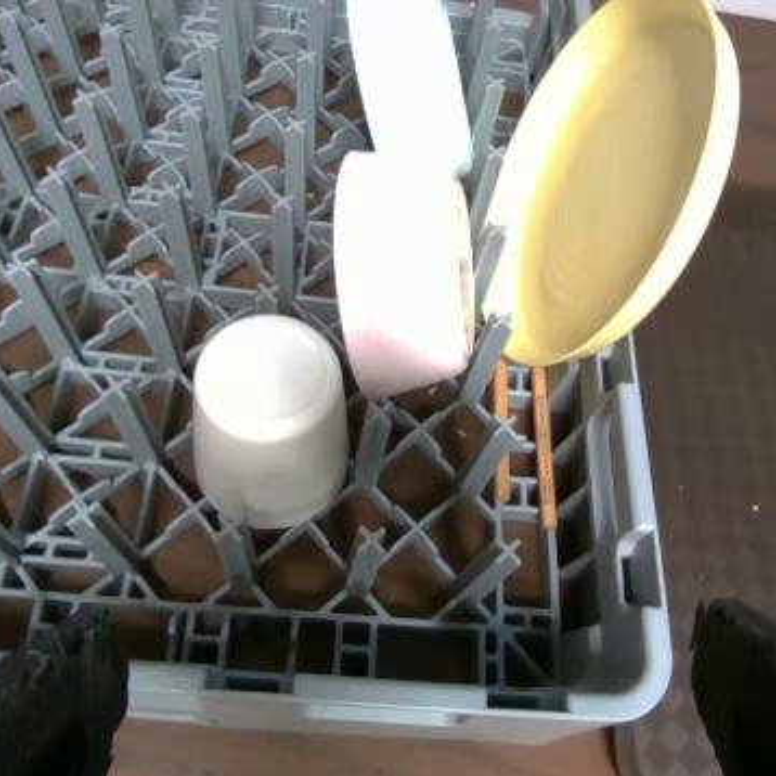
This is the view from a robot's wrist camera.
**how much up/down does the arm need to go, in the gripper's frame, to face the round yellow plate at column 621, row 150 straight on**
Up 0.025 meters

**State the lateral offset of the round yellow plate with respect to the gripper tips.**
Right 0.110 meters

